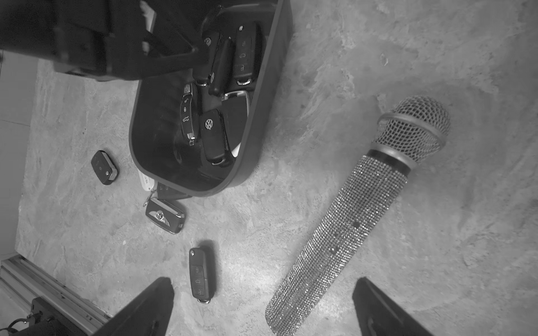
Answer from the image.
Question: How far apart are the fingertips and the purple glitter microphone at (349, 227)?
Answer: The distance from the fingertips to the purple glitter microphone at (349, 227) is 10.2 cm.

